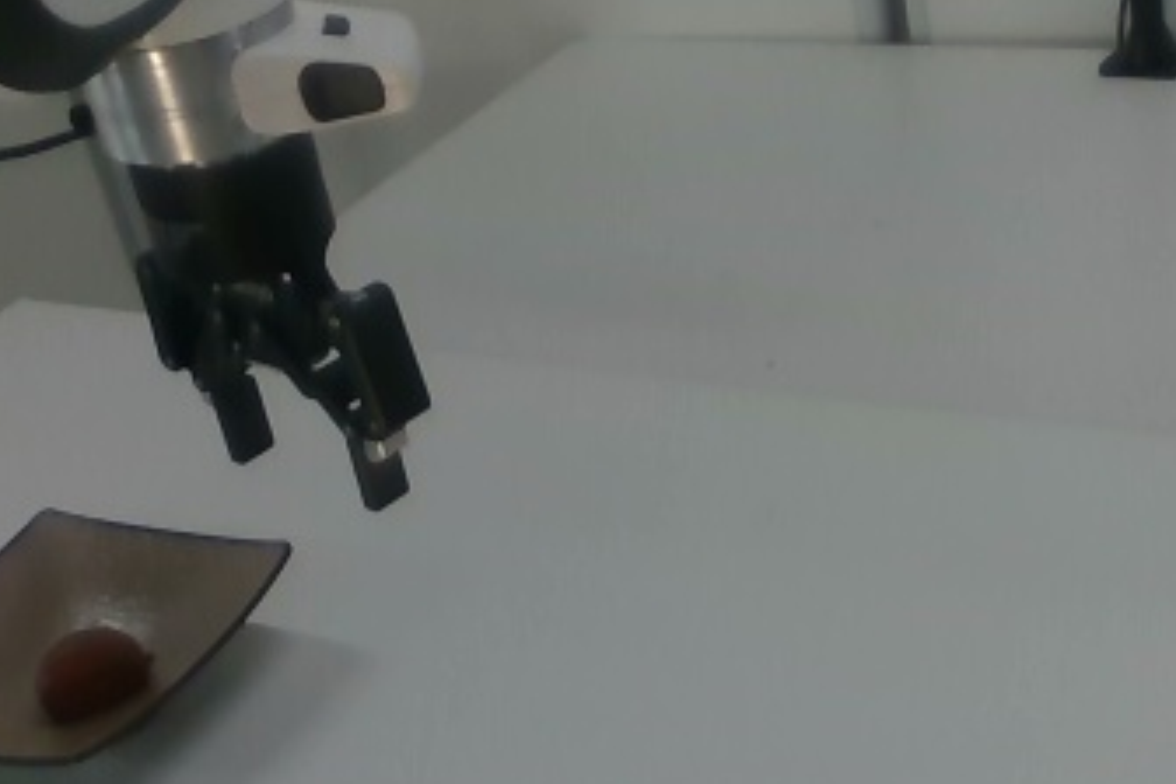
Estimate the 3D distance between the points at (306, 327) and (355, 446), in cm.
5.5
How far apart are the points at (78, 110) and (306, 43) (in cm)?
10.4
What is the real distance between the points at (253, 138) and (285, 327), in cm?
8.9
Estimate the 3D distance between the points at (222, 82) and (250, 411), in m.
0.197
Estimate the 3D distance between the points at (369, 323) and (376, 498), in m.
0.088
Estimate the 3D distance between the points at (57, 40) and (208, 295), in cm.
20.2
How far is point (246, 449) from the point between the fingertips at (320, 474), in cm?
4.4
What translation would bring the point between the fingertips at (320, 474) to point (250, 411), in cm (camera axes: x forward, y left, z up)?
1.7, 3.5, 2.9
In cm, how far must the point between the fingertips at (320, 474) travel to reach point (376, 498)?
5.0
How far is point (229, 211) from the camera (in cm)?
84.2
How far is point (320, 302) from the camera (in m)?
0.869
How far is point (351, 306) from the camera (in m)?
0.854
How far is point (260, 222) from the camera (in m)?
0.848
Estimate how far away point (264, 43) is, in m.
0.813
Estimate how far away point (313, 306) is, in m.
0.870
